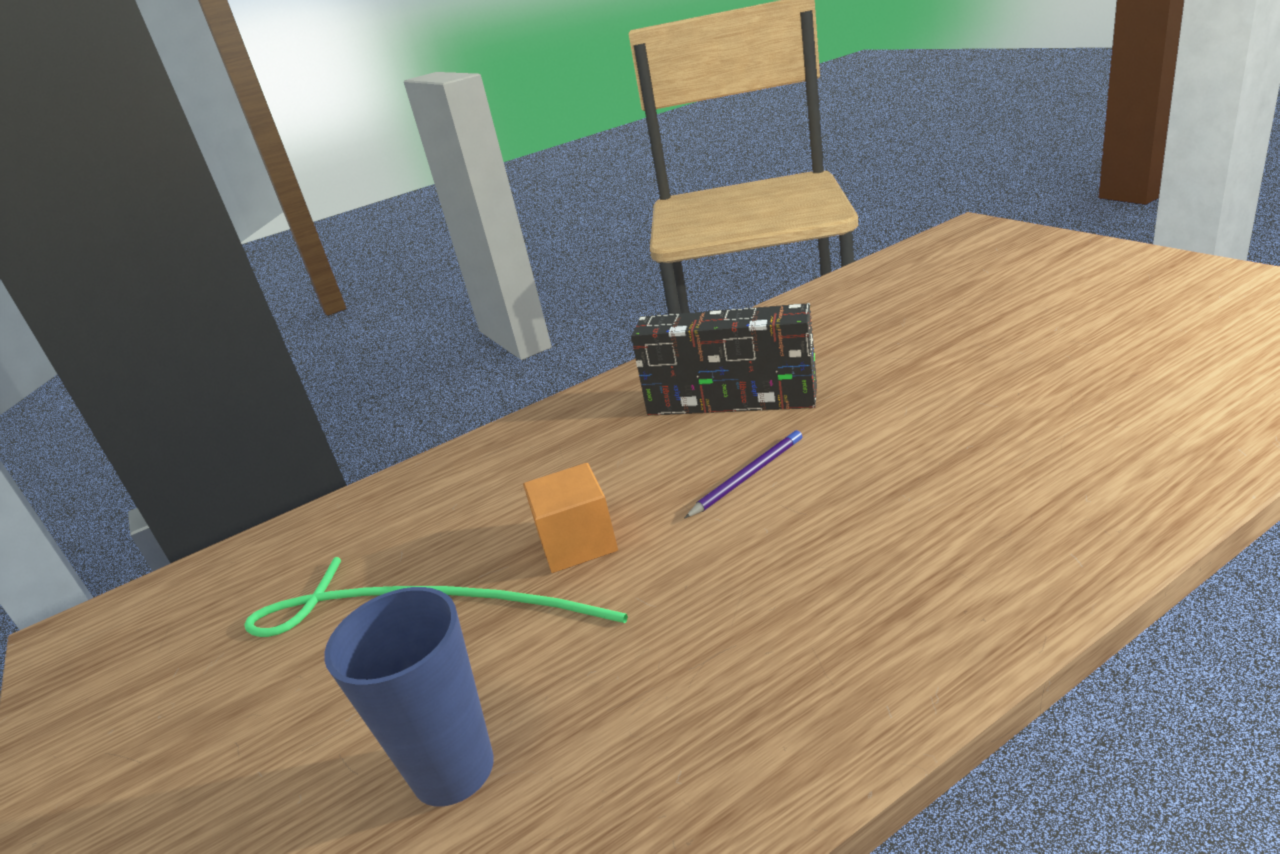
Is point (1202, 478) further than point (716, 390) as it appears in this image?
No

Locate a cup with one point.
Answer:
[418,698]

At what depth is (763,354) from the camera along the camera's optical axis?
753 millimetres

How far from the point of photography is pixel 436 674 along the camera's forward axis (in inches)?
16.71

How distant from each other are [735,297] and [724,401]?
6.328 feet

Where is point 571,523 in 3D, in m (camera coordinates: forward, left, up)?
(0.618, 0.051, -0.071)

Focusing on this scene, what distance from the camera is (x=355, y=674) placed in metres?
0.46

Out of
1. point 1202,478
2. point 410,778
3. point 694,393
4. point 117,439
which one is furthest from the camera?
point 117,439

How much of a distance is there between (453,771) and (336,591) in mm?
244

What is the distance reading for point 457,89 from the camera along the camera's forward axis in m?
2.17

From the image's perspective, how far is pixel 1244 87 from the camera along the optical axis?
71.46 inches

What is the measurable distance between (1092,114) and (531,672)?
4.07m

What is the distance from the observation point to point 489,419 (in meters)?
2.25

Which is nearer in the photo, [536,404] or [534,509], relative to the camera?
[534,509]

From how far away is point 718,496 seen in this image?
2.197 ft

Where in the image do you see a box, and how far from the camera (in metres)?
(727, 360), 0.764 metres

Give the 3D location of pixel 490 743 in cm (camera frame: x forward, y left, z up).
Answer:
(49.6, 8.8, -18.7)

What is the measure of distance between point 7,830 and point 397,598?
11.85 inches

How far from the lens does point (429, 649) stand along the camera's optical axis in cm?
48.4
